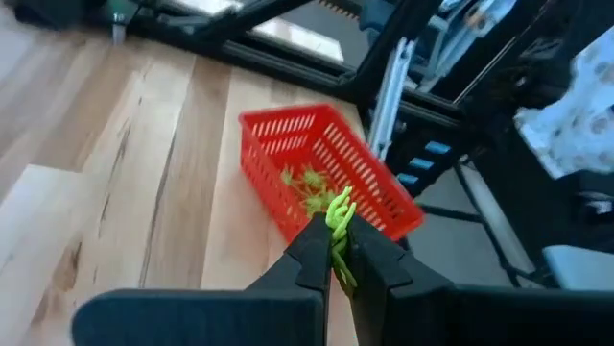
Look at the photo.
<question>How much distance separates the camera from the point at <253, 147>? [cm] Just the number.</question>
<answer>25.1</answer>
<question>does the point at <539, 135> exceed 70 centimeters in distance from the camera</question>
<answer>yes</answer>
<question>Camera-to-point at <67, 133> range? [cm] Just the number.</question>
<answer>24.9</answer>
